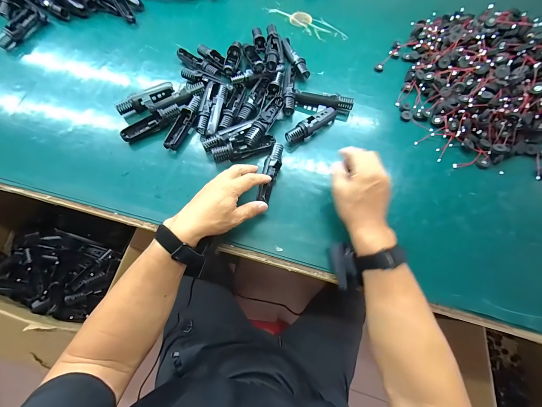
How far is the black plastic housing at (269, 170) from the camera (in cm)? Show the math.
Endpoints: (279, 143), (260, 200)
Real size ~ 11.1 cm
Size in the image = sqrt((279 - 260)**2 + (200 - 143)**2) = 60 px
Focal length ~ 240 px
Distance = focal length * real size / size in the image = 240 * 11.1 / 60 = 44.4 cm
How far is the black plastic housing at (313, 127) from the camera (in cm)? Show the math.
Endpoints: (286, 140), (335, 109)
Real size ~ 11.7 cm
Size in the image = sqrt((335 - 286)**2 + (140 - 109)**2) = 58 px
Distance = focal length * real size / size in the image = 240 * 11.7 / 58 = 48.4 cm
